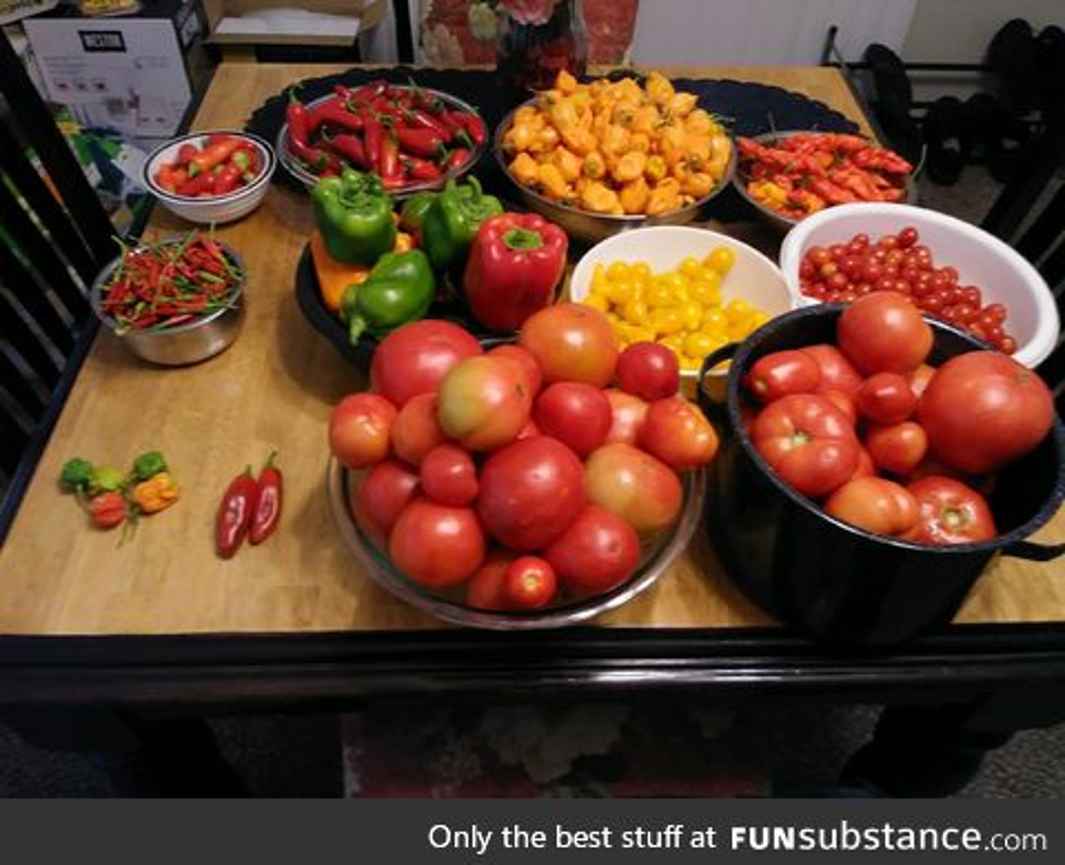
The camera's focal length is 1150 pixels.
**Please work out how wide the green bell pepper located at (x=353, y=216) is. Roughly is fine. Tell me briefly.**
Looks like 9 cm.

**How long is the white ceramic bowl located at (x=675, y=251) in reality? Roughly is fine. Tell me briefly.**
22 cm.

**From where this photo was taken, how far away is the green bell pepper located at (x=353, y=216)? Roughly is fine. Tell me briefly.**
About 109 cm from the camera.

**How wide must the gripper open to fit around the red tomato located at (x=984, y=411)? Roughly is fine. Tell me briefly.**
Somewhere near 10 cm.

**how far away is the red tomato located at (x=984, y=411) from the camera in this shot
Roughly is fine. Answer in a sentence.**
It's roughly 88 cm from the lens.

